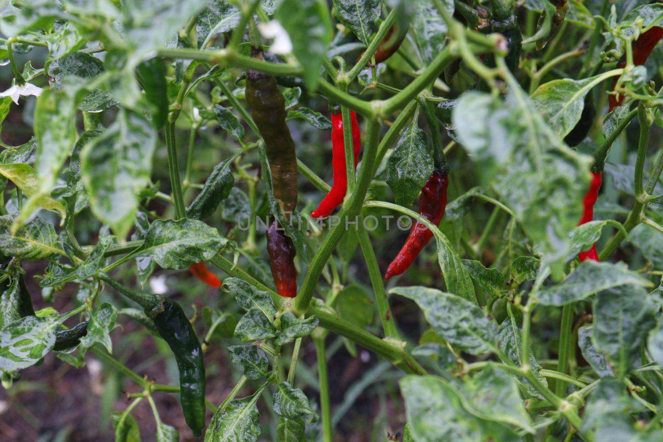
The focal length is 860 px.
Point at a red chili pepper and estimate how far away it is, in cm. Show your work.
Pixel: (420, 230)
Opposite edges: (387, 279), (446, 172)
Span in pixels = sqrt((446 - 387)^2 + (279 - 172)^2) = 122 px
Real span ≈ 6.9 cm
Depth = focal length * real span / span in pixels = 860 * 6.9 / 122 = 48.6 cm
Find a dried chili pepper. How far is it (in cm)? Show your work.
Pixel: (274, 134)
Opposite edges: (252, 48), (292, 211)
Span in pixels = sqrt((292 - 252)^2 + (211 - 48)^2) = 168 px
Real span ≈ 8.2 cm
Depth = focal length * real span / span in pixels = 860 * 8.2 / 168 = 42.0 cm
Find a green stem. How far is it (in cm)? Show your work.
Pixel: (343, 216)
Opposite edges: (297, 314), (379, 124)
Span in pixels = sqrt((379 - 297)^2 + (314 - 124)^2) = 207 px
Real span ≈ 10.0 cm
Depth = focal length * real span / span in pixels = 860 * 10.0 / 207 = 41.5 cm
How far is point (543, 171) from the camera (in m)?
0.302
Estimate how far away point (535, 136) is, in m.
0.302
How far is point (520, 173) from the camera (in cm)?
30.4
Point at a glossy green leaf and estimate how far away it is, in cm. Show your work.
Pixel: (119, 169)
Opposite edges: (111, 227), (131, 112)
Span in pixels = sqrt((131 - 111)^2 + (227 - 112)^2) = 117 px
Real span ≈ 4.2 cm
Depth = focal length * real span / span in pixels = 860 * 4.2 / 117 = 30.9 cm
